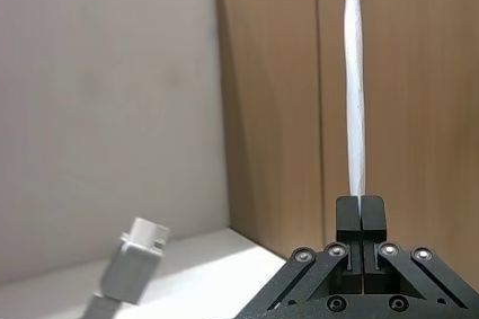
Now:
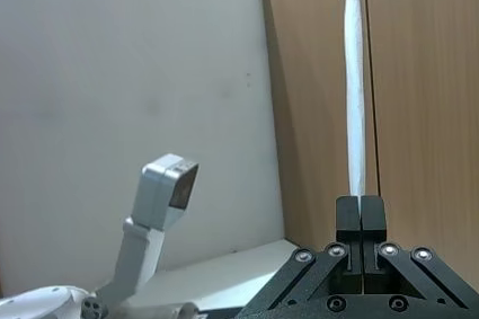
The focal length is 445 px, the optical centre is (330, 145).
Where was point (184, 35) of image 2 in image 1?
[131, 17]
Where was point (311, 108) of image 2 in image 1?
[260, 98]
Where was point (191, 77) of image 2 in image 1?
[137, 60]
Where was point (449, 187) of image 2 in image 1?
[388, 180]
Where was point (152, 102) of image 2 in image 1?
[95, 83]
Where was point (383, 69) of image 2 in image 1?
[331, 62]
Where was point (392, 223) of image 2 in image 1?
hidden
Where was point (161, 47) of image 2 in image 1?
[106, 28]
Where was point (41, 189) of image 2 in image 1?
out of view
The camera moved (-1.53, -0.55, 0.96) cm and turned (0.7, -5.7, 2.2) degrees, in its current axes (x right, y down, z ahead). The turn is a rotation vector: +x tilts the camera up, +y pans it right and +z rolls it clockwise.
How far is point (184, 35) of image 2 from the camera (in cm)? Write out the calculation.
In image 1: (131, 17)
Lens distortion: small
Corrected for the turn = (131, 17) rotated by (-0.7, 5.7, -2.2) degrees = (178, 34)
Disparity in x = 178 - 184 = -6 px, too small to triangulate
Estimated depth ≈ 82.9 cm
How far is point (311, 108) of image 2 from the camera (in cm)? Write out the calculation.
In image 1: (260, 98)
Lens distortion: small
Corrected for the turn = (260, 98) rotated by (-0.7, 5.7, -2.2) degrees = (303, 106)
Disparity in x = 303 - 311 = -8 px, too small to triangulate
Estimated depth ≈ 82.0 cm
